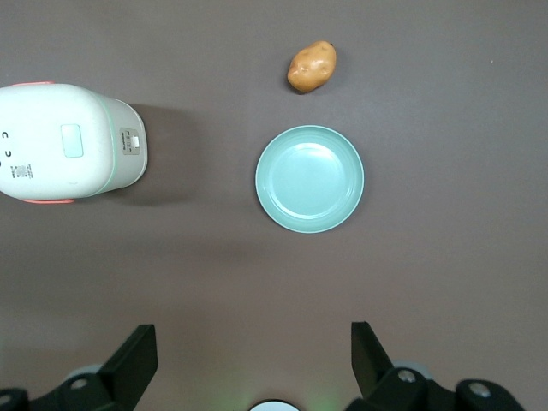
Prompt: Work out how far point (208, 126) is from the camera's viewpoint. [centimeters]
Response: 61.8 centimetres.

Prompt: Work out how far point (181, 152) is from the camera's viewpoint. [centimeters]
Response: 62.7 centimetres.

Prompt: Work out how far point (140, 146) is from the camera's viewpoint. [centimeters]
Response: 57.7 centimetres.

